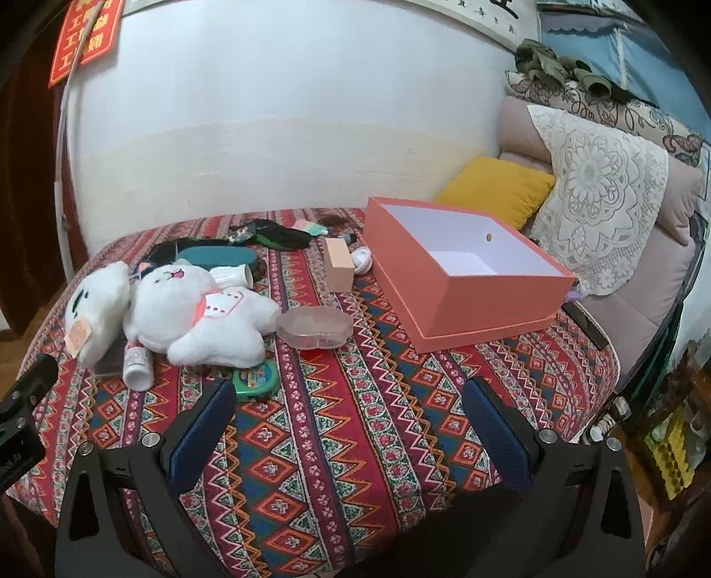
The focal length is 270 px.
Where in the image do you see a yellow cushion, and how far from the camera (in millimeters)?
(498, 189), 849 millimeters

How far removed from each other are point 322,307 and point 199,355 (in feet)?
0.632

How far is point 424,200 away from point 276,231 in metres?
0.656

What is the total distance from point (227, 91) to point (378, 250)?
0.644 m

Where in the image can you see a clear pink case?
(316, 329)

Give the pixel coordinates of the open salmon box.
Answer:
[467,271]

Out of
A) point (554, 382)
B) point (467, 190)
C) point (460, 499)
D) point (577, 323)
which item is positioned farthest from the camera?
point (467, 190)

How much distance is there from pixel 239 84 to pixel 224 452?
859 mm

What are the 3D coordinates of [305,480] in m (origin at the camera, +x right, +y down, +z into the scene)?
(-0.042, 0.175, 0.224)

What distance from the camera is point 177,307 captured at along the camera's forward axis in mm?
278

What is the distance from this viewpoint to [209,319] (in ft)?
0.949

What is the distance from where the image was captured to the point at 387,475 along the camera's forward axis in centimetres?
23.6

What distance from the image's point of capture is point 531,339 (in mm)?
431

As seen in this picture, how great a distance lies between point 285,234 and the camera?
595mm

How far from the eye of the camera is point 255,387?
0.286m

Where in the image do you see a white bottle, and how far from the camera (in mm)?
(138, 365), 249 mm

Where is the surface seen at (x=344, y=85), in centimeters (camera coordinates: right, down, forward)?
(-1.5, -66.5, 65.0)

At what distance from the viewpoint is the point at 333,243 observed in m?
0.519

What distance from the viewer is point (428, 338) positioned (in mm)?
366

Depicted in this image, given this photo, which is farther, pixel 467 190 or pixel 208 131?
pixel 467 190

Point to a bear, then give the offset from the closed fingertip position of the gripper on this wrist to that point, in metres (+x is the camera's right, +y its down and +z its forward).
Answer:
(196, 311), offset (-0.185, -0.024, 0.163)

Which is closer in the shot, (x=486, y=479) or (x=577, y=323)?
(x=486, y=479)

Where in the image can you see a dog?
(96, 307)
